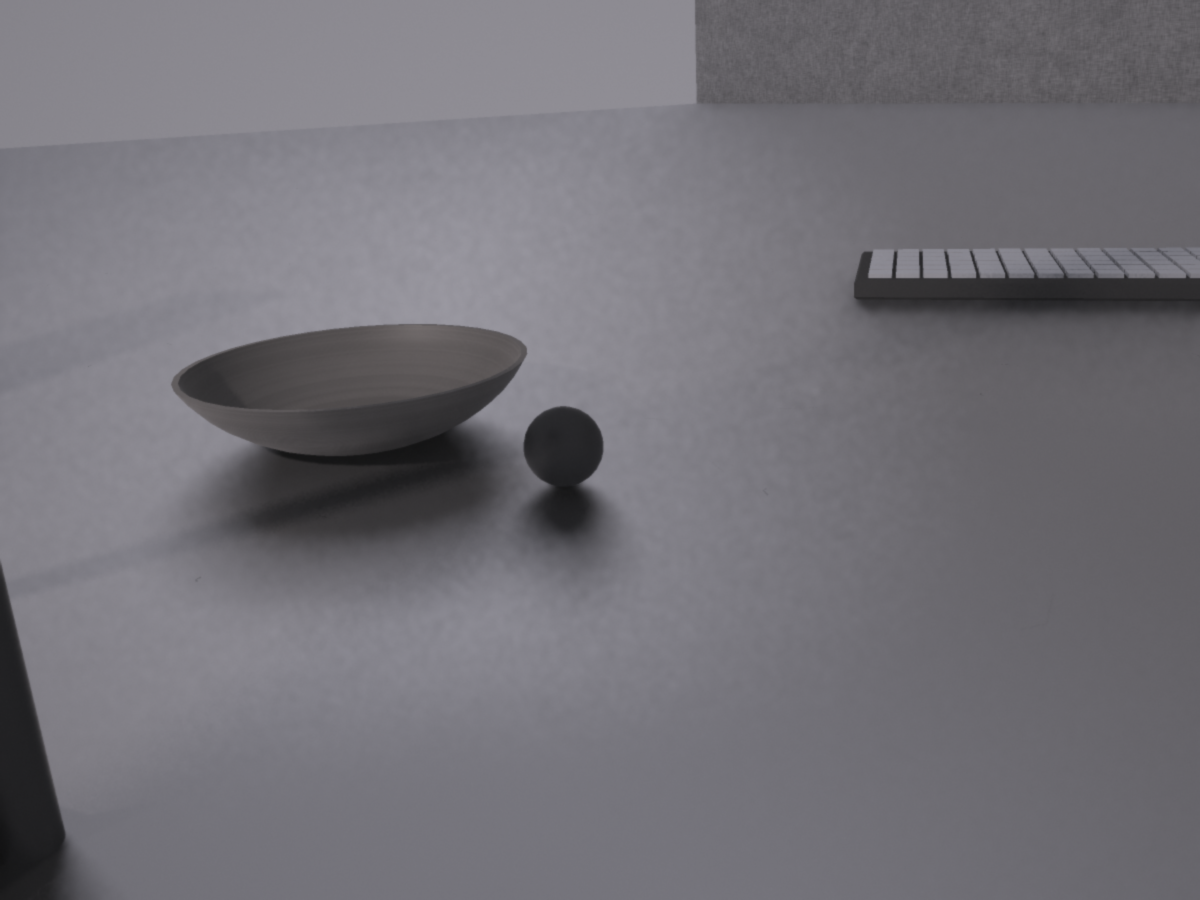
Quick check: how far is the bowl at pixel x=351, y=382 from the ball at pixel x=563, y=446 in centimetres? No need to be exact. Leave out the unit.
Answer: 20
Quick one: depth of the ball at pixel x=563, y=446 in centimetres? No need to be exact. Leave out the unit.
Answer: 44
Does the camera see the bowl at pixel x=351, y=382 from a shorter distance than the spot at x=1068, y=251? Return a boolean.
Answer: True
Compared to the spot at x=401, y=403, how much farther from the lens is the spot at x=1099, y=270 in centimetres? No need to be exact. Leave out the unit.
Answer: 30
Not the pixel distance, the real one: how far is the spot at x=1099, y=270 from the spot at x=1068, y=251 in centimetres? No need to be exact. Leave out the unit.
Answer: 8
the depth at the spot at x=970, y=241 in centimetres? No need to be exact. Leave out the unit.
Answer: 102
Where along the depth axis is the spot at x=277, y=688, counting from the camera in centimetres? No need to be exact. Leave out the unit.
Answer: 32
What is the depth value of the spot at x=520, y=358 in centimetres? No need to be exact. Leave out the unit.
Answer: 53
